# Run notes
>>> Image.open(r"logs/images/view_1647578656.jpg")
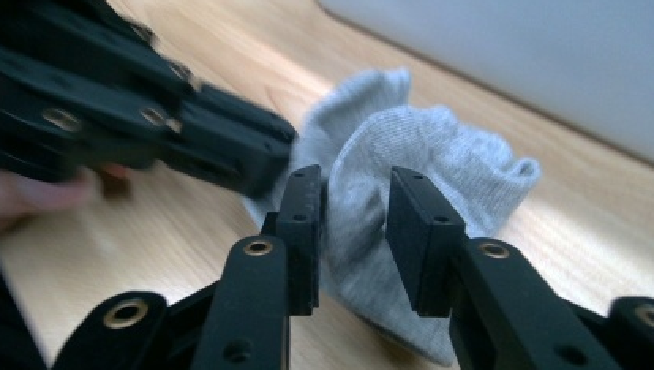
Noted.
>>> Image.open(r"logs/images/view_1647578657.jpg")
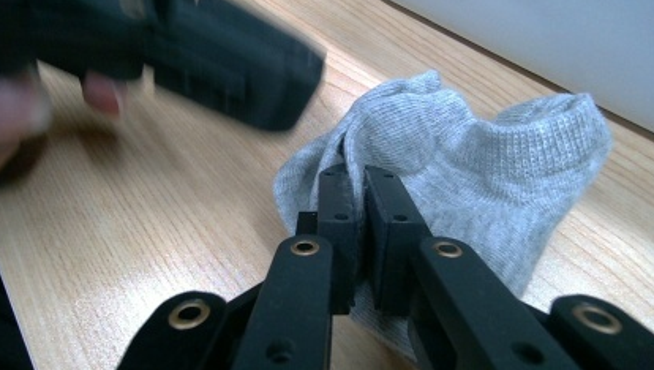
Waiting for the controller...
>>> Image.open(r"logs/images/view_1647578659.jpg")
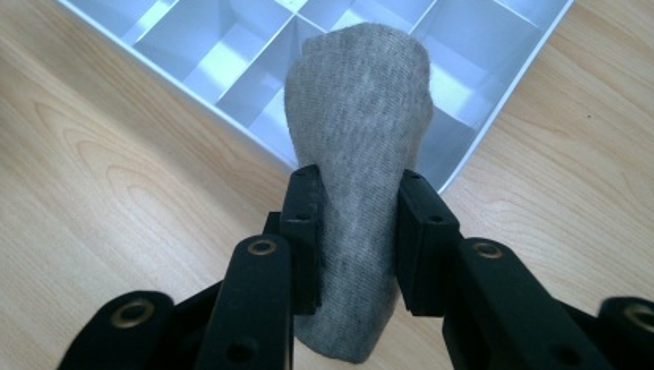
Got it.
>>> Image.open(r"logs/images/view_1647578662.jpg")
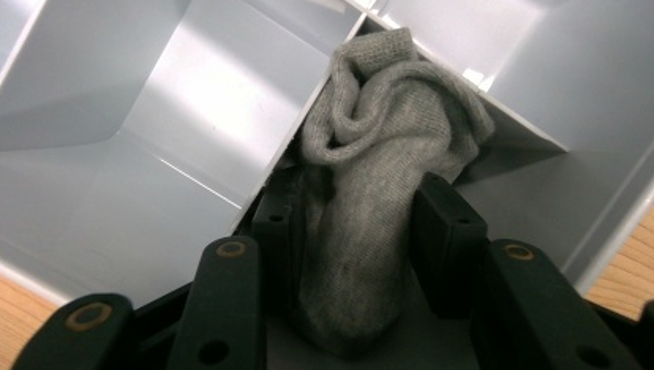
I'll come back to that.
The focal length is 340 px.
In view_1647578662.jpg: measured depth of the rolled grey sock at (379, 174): 8.2 centimeters
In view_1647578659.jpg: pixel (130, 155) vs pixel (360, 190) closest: Pixel (360, 190)
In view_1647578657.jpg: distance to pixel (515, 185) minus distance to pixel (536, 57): -6.0 centimeters
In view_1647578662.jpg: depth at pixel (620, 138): 7.2 centimeters
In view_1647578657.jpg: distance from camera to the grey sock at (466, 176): 9.2 centimeters
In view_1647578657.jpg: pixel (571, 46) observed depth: 13.0 centimeters
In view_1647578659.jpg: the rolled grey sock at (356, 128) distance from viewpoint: 8.6 centimeters
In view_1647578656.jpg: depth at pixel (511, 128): 15.8 centimeters
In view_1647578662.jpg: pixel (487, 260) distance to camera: 6.4 centimeters
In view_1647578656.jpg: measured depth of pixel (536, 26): 13.2 centimeters
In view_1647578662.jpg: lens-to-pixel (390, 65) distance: 7.7 centimeters
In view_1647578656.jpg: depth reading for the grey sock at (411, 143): 9.9 centimeters
